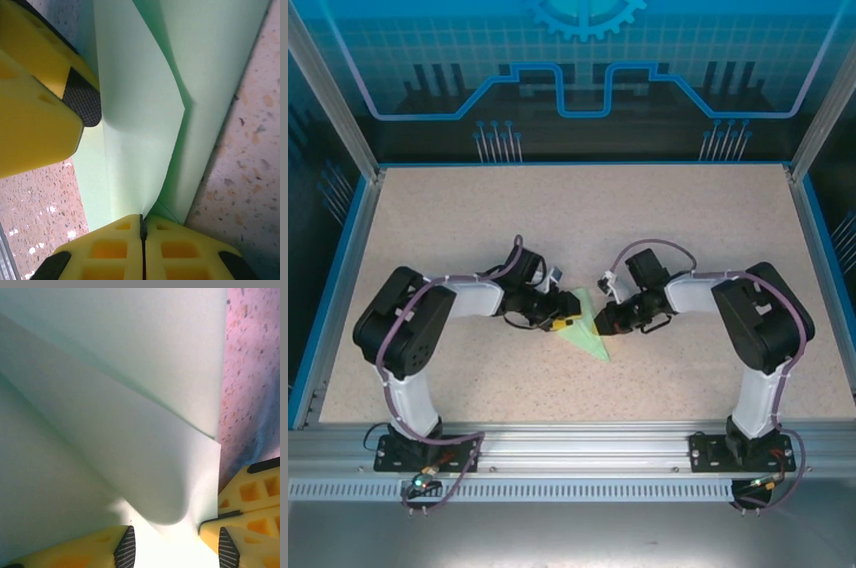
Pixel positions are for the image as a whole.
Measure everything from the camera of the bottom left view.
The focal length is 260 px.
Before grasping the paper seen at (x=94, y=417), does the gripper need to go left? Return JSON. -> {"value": true}
